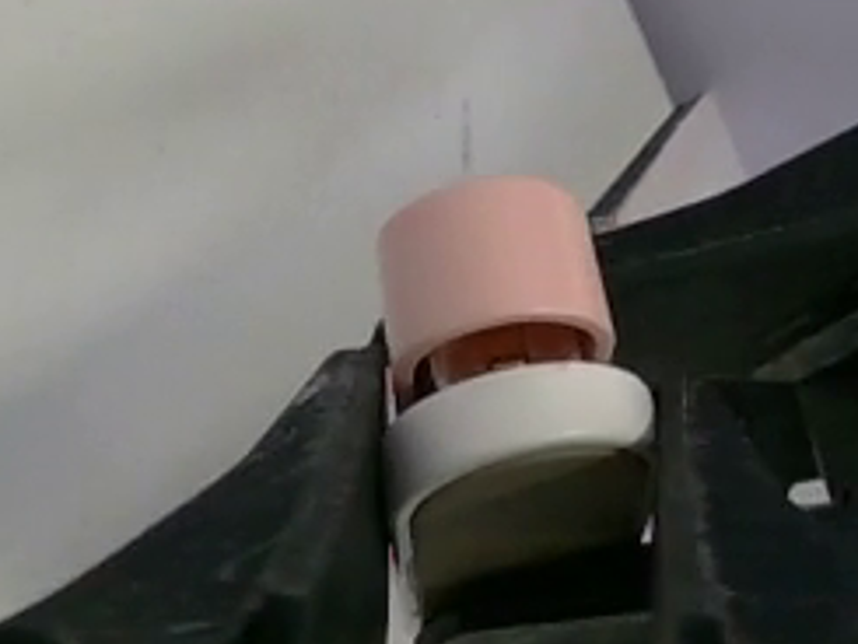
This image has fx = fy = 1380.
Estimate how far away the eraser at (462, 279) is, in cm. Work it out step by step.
True size: about 2.1 cm
Opposite edges: (383, 292), (598, 259)
Size in the image = sqrt((598 - 383)^2 + (292 - 259)^2) = 218 px
Depth = focal length * true size / size in the image = 1380 * 2.1 / 218 = 13.3 cm
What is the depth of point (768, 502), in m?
0.10
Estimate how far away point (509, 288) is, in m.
0.13
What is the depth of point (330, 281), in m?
0.50
